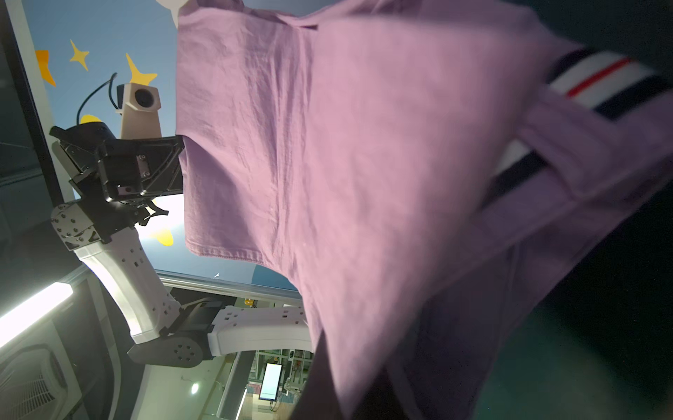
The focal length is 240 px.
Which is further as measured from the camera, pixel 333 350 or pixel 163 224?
pixel 163 224

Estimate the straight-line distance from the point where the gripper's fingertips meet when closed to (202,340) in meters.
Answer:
0.402

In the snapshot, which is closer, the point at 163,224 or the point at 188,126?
the point at 188,126

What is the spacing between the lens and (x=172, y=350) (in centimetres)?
38.6

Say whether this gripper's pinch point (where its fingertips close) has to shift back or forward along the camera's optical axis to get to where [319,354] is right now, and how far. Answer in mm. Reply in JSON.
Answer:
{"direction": "back", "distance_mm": 25}

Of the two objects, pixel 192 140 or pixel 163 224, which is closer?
pixel 192 140

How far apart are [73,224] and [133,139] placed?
0.182m

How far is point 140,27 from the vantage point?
1.848 feet

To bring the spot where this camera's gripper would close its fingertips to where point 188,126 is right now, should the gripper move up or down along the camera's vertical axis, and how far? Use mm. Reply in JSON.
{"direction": "up", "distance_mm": 119}

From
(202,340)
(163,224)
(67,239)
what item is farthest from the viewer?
(163,224)

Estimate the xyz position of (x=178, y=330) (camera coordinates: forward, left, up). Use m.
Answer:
(0.392, 0.261, -0.199)

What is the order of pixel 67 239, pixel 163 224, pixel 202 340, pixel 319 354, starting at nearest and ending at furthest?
pixel 319 354, pixel 67 239, pixel 202 340, pixel 163 224

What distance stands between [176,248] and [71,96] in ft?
1.485

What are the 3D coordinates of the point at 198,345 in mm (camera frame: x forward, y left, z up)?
(386, 223, -218)

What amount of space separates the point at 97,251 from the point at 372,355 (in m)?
0.445

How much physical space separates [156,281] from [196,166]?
0.952ft

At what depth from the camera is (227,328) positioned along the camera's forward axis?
1.309ft

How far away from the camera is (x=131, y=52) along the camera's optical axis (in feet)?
1.903

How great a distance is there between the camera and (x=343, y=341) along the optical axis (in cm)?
7.5

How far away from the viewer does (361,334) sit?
7.8 cm

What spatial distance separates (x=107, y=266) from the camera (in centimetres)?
35.0

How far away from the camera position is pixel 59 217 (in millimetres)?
313

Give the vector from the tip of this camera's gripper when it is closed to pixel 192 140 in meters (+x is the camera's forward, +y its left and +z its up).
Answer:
(0.136, 0.141, 0.107)

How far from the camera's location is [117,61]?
587mm

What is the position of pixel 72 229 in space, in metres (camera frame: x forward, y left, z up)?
(0.319, 0.356, -0.034)

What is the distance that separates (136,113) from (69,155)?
0.331 ft

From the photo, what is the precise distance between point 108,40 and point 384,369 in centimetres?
86.6
